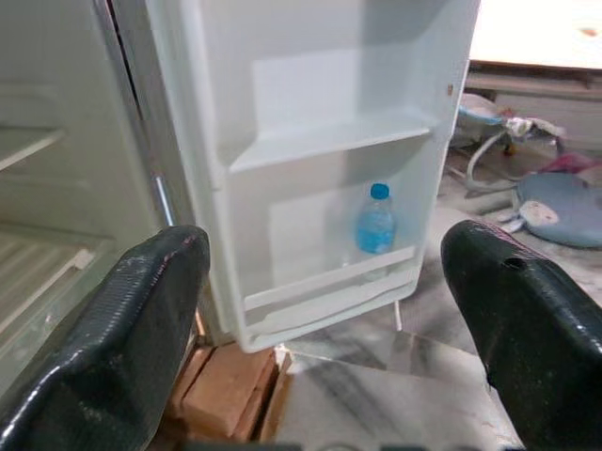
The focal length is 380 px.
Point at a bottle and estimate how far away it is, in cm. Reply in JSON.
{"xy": [377, 225], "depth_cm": 66.6}
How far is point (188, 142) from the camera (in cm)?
43.8
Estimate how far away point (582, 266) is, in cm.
126.5
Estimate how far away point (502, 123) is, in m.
1.48
